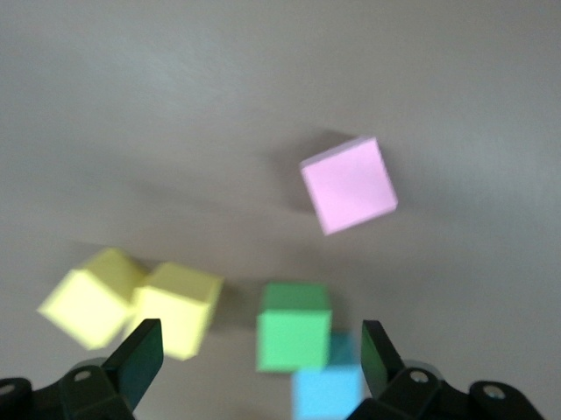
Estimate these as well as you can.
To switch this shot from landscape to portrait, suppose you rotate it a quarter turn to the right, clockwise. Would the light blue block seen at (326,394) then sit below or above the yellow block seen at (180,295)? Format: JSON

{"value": "below"}

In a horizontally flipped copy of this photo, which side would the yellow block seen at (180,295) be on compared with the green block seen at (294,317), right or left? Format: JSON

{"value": "right"}

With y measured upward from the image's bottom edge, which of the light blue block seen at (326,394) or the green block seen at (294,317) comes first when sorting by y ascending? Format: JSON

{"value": "the light blue block"}

